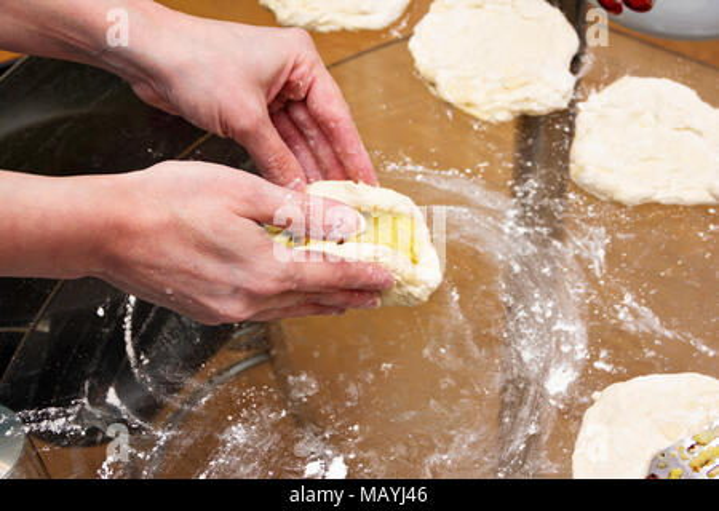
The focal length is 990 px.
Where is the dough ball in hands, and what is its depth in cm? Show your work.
Location: (381, 238)
Endpoints: (307, 187), (441, 280)
Apparent size = sqrt((441 - 307)**2 + (280 - 187)**2) = 163 px
Real size ~ 9.0 cm
Depth = focal length * real size / apparent size = 990 * 9.0 / 163 = 54.7 cm
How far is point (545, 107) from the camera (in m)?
0.635
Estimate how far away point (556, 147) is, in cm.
62.9
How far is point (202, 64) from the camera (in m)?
0.537
